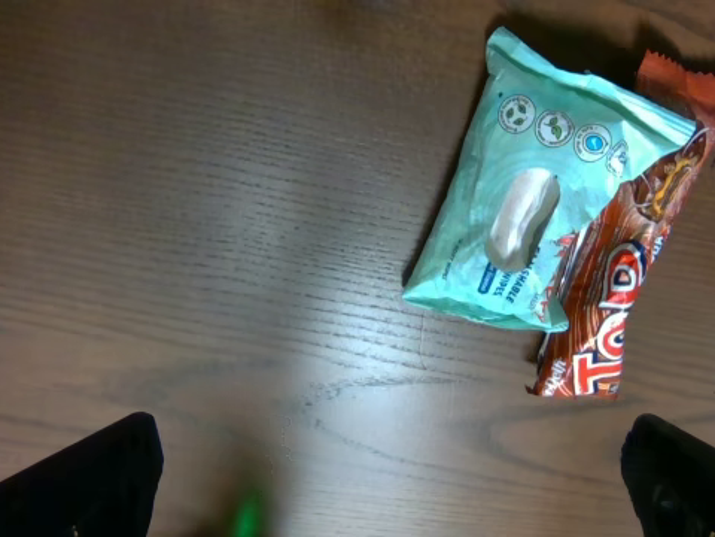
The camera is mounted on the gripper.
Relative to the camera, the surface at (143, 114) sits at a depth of 21.3 cm.
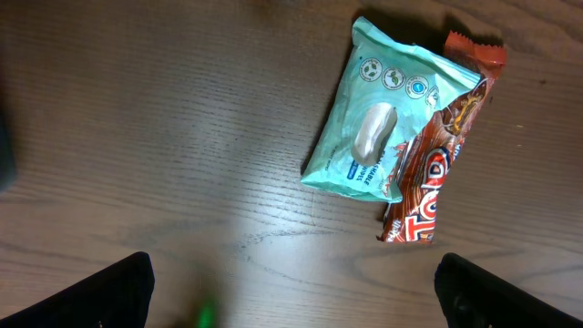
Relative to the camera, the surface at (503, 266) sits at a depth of 31.1 cm.
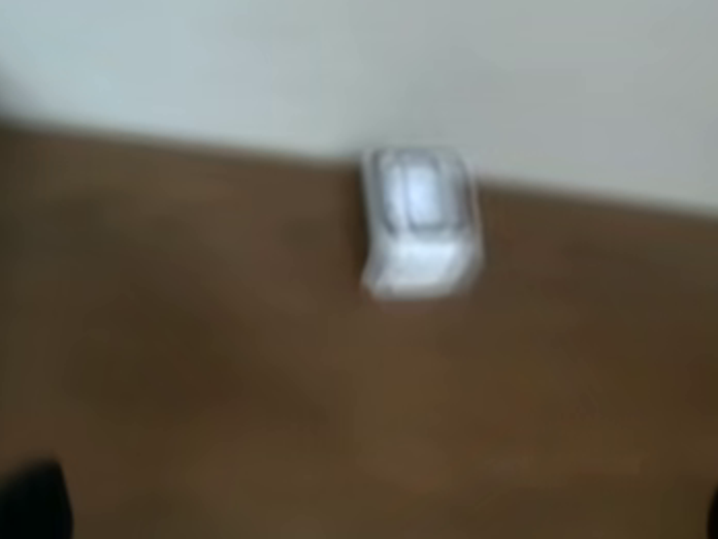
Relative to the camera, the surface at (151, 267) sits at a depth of 58.6 cm.
